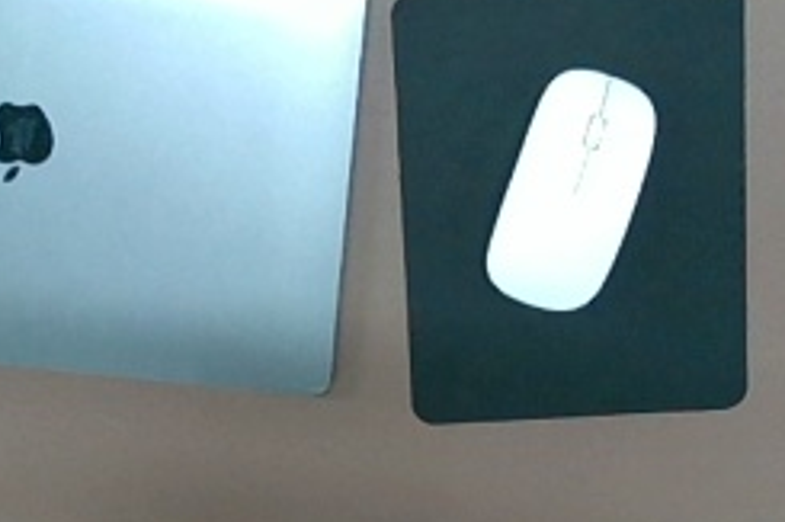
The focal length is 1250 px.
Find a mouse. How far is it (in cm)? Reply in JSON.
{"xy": [562, 225], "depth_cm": 58.9}
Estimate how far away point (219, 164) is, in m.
0.579
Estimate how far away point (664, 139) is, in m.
0.582
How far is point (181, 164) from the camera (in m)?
0.580
